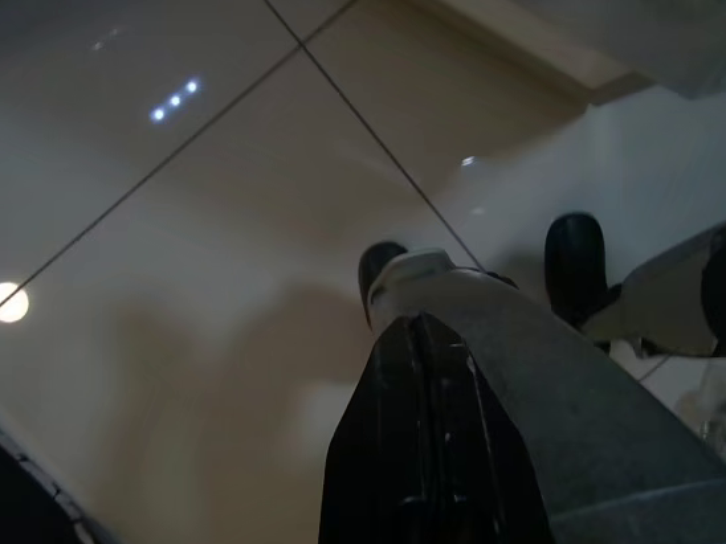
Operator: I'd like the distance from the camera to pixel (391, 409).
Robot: Close to 7.9cm.
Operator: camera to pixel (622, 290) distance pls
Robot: It's about 47.2cm away.
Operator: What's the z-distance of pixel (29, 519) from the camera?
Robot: Maybe 59.3cm.
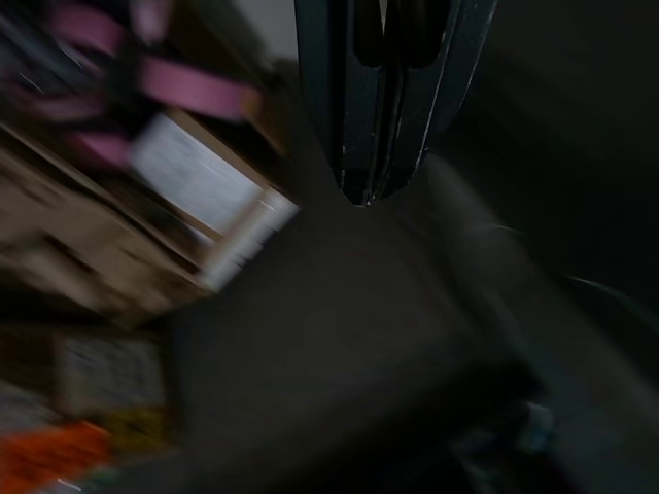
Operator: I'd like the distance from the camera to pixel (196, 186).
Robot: Close to 62.2cm.
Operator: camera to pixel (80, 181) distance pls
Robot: It's about 48.3cm away.
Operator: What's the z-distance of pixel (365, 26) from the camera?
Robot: Maybe 6.4cm.
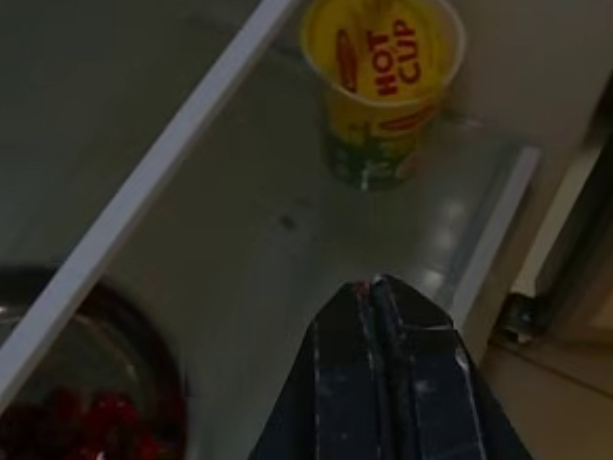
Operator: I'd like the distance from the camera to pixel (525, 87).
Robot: Close to 47.4cm.
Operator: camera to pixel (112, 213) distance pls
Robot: It's about 25.8cm away.
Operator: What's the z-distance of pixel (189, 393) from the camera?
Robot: Maybe 38.9cm.
